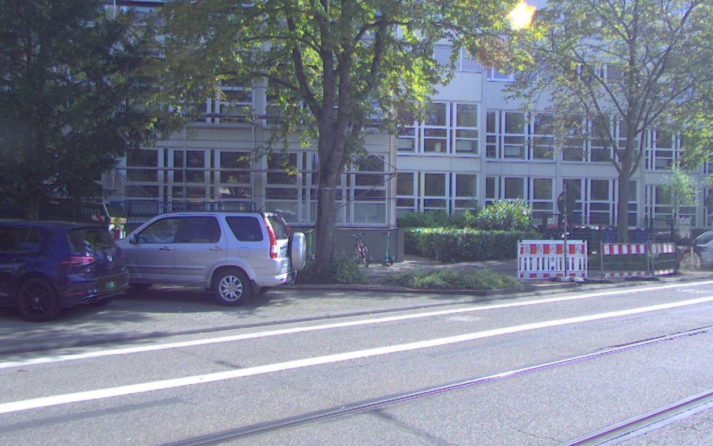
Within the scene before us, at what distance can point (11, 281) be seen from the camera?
25.9 ft

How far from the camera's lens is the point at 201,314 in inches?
341

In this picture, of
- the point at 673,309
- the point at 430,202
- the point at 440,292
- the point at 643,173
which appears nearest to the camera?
the point at 673,309

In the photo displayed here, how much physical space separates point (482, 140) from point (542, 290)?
2012 centimetres

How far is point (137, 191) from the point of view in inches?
934

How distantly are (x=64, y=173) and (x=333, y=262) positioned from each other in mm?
6618

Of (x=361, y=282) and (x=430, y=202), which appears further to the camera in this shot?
(x=430, y=202)

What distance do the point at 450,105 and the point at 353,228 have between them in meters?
12.7

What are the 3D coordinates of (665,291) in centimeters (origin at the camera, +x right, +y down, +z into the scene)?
(664, 141, 1270)

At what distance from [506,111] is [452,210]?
10640 mm

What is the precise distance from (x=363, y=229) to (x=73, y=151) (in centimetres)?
1184

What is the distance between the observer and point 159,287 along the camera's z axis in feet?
37.0

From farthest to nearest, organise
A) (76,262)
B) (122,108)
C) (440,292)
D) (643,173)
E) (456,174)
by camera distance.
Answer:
1. (643,173)
2. (456,174)
3. (122,108)
4. (440,292)
5. (76,262)

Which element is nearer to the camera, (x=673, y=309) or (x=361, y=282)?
(x=673, y=309)

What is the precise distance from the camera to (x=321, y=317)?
870 cm

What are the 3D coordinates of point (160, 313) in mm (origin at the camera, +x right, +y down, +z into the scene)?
(-3086, 1359, 8538)

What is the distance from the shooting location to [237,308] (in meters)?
9.23

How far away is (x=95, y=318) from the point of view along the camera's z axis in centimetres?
806

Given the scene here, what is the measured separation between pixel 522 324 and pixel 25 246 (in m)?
7.38

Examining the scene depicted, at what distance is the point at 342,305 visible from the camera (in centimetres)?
956

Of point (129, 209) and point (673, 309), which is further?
point (129, 209)

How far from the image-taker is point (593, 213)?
2826 cm

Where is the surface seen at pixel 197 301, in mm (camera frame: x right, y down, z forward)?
(-2829, 1339, 9682)
